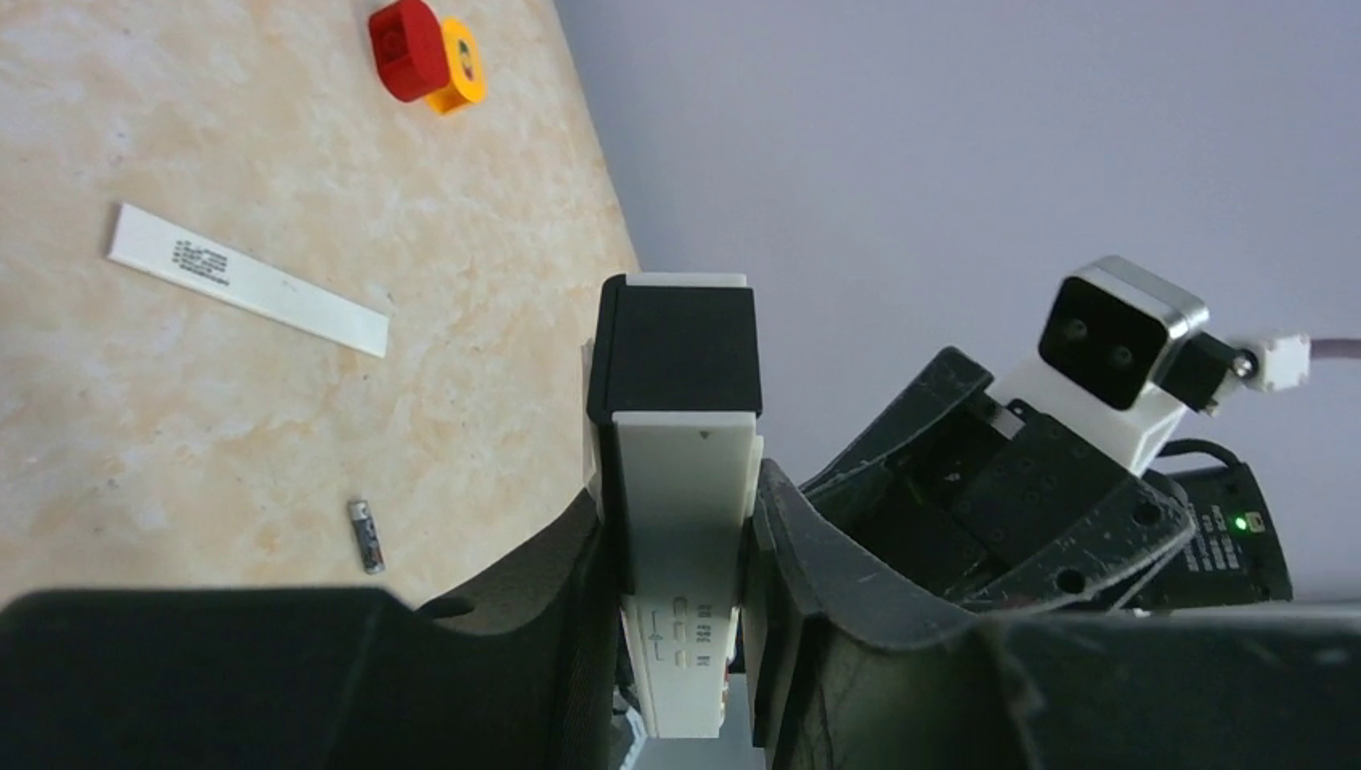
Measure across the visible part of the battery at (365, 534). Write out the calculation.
Physical size ≈ 4.3 cm
Edges: (356, 499), (376, 572)
Size in the image = √((376 − 356)² + (572 − 499)²) = 76 px
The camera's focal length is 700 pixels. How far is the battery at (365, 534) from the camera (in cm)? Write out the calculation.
Distance = focal length × physical size / size in the image = 700 × 4.3 / 76 = 39.6 cm
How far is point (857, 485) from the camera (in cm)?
23.8
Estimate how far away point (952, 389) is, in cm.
25.6
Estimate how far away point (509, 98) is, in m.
0.617
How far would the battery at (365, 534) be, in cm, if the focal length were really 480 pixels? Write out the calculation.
Distance = focal length × physical size / size in the image = 480 × 4.3 / 76 = 27.2 cm
